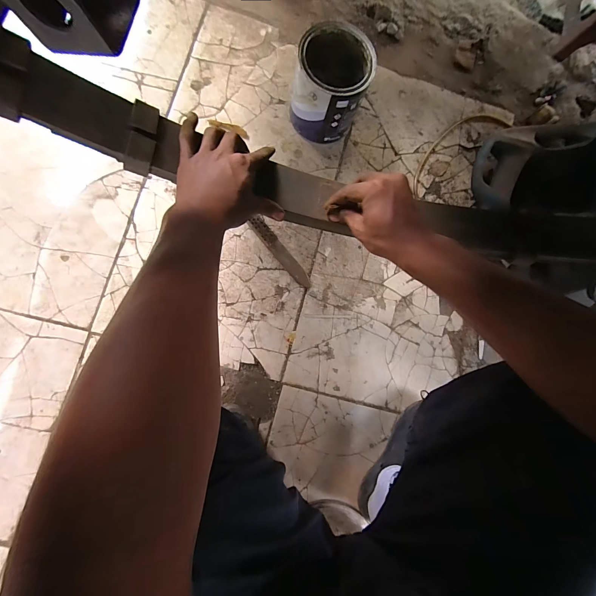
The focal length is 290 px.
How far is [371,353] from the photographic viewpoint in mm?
655

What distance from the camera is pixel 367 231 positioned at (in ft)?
1.138

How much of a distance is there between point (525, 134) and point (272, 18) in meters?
0.632

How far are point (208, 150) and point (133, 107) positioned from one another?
88mm

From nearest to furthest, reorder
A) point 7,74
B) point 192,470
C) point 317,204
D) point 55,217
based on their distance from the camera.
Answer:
1. point 192,470
2. point 7,74
3. point 317,204
4. point 55,217

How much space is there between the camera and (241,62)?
2.176 ft

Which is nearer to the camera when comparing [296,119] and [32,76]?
[32,76]

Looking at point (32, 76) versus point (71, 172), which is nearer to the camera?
point (32, 76)

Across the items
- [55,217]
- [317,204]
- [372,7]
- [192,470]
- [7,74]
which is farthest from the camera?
[372,7]

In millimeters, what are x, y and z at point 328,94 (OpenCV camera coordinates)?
(56, -374, 540)

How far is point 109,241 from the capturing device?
608mm

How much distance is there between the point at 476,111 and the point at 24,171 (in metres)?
1.020

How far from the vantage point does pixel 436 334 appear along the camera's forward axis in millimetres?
690

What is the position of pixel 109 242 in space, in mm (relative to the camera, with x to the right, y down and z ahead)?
(-391, -115, 608)

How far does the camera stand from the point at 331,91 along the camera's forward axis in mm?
536

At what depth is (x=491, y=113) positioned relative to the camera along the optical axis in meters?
0.729

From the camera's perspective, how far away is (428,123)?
0.709 meters

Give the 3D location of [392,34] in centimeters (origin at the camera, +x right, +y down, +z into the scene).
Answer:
(22.6, -62.8, 69.9)

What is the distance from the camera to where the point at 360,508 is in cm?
58.2

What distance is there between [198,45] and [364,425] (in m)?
0.912

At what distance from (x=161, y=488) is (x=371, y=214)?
0.311 m

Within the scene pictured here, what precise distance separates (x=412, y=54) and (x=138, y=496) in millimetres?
964

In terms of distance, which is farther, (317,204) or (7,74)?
(317,204)
